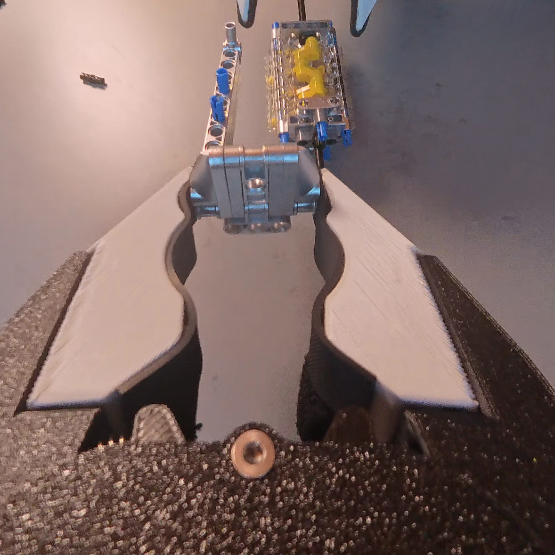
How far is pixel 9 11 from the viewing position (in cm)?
24.2

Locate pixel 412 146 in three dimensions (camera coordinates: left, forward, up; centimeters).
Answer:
(-8.4, 23.0, 8.4)

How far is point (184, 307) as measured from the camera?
0.08 m

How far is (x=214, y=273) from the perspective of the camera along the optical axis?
205 mm

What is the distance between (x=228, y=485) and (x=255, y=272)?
0.509 feet

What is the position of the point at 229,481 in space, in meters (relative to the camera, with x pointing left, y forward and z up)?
(0.006, 0.054, -0.026)

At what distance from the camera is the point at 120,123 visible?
22.4 cm

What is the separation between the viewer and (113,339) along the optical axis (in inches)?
2.91

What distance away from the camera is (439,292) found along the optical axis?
0.285 ft

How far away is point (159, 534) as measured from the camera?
0.164 ft

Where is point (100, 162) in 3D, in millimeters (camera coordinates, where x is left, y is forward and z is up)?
(108, 217, 71)

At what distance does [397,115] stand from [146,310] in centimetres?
21.8

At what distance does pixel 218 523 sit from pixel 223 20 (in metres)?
0.30

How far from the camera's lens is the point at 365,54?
0.25m

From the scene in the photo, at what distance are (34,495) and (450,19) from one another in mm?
340

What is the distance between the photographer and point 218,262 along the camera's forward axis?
206mm
